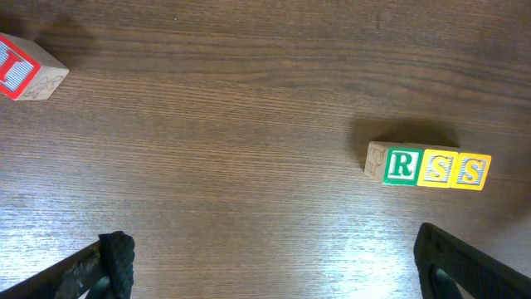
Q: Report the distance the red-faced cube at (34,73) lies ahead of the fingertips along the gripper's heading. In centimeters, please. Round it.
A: 10 cm
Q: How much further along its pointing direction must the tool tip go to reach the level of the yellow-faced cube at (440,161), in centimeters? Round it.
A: 12 cm
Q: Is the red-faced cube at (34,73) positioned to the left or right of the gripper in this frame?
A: left
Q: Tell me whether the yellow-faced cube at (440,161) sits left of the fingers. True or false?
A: false
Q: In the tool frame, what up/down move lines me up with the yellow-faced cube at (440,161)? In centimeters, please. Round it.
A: down by 3 cm
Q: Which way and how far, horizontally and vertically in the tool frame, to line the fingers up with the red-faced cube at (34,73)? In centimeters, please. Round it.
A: left by 15 cm, up by 4 cm
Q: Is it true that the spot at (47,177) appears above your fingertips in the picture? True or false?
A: true
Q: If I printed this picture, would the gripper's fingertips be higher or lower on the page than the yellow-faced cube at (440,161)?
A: lower
